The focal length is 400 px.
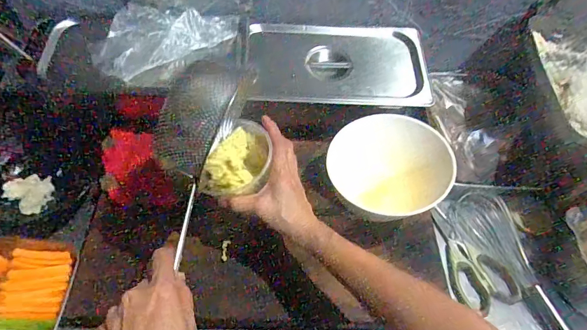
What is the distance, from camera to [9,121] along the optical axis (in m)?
0.618

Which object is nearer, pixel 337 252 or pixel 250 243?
pixel 337 252

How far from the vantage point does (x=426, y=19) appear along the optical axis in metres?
0.706

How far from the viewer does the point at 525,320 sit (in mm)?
578

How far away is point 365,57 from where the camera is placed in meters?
0.646

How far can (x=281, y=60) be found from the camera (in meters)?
0.649

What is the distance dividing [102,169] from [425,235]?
0.498 meters

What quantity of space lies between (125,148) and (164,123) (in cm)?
7.2

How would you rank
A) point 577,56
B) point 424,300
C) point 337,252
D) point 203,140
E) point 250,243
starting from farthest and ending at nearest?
point 577,56
point 203,140
point 250,243
point 337,252
point 424,300

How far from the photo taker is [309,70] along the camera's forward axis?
64.8 centimetres

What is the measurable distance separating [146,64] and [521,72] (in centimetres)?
59.8

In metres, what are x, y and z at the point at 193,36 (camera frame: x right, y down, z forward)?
(-0.158, -0.204, 0.626)

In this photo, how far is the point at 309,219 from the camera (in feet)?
1.507

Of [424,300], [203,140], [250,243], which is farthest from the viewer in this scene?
[203,140]

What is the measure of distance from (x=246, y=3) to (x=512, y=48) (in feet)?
1.521

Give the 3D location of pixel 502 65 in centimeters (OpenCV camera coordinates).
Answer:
(36.6, -17.5, 69.2)

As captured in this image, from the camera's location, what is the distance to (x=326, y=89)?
25.32 inches

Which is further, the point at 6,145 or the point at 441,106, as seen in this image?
the point at 441,106

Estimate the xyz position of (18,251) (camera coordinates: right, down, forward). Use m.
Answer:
(-0.373, 0.117, 0.537)

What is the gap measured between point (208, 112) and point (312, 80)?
0.177 metres

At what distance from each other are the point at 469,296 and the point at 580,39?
1.617ft

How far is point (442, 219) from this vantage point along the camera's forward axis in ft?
2.156

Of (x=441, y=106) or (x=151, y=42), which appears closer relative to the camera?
(x=151, y=42)
